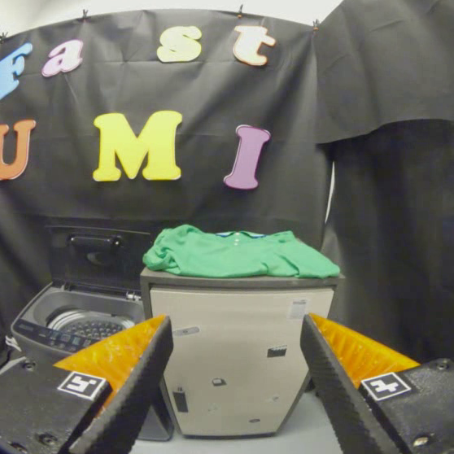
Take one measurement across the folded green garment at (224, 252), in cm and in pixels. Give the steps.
True span ≈ 37.0 cm
Edge pixels: (147, 250), (325, 256)
Apparent span = √((325 - 147)² + (256 - 250)²) = 178 px
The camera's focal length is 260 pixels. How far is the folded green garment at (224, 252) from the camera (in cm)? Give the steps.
Distance = focal length · true span / apparent span = 260 · 37.0 / 178 = 54.0 cm
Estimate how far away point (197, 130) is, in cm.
96.9
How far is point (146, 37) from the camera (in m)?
0.849
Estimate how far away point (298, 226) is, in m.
1.058
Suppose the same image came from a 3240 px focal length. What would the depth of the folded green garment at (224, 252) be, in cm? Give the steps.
Distance = focal length · true span / apparent span = 3240 · 37.0 / 178 = 673.5 cm
